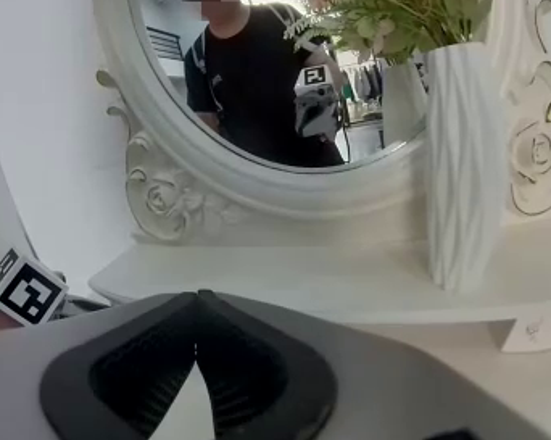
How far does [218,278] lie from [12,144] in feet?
2.558

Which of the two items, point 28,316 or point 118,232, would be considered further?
point 118,232

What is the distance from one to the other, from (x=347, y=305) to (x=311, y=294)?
1.57 inches

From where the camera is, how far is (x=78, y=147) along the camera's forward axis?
384mm

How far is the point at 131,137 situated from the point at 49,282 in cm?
23.8

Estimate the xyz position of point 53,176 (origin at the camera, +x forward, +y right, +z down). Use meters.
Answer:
(0.445, -0.556, -0.091)

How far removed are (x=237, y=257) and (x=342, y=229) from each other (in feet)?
0.482

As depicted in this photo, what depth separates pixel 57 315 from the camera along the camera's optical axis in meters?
0.200

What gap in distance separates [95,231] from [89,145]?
0.228 metres

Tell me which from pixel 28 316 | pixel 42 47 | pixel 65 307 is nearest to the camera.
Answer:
pixel 28 316

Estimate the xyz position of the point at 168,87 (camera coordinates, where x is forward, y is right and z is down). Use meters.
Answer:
(0.282, -0.142, -0.184)

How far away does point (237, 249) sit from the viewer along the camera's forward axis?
1.207ft

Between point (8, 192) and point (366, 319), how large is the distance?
1105 millimetres

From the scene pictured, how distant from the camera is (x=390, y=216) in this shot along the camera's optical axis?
30.3cm

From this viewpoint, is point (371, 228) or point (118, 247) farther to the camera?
point (118, 247)

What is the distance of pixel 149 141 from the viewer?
0.304 m

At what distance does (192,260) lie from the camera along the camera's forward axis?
359 mm

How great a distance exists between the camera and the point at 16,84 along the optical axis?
0.331m

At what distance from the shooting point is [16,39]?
26.6 centimetres

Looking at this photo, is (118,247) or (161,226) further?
(118,247)

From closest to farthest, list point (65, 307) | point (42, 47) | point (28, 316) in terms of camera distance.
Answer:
point (28, 316)
point (65, 307)
point (42, 47)

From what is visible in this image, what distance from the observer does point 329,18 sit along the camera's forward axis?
0.637 feet

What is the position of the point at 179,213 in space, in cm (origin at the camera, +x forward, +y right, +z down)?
(35.4, -14.5, -0.7)
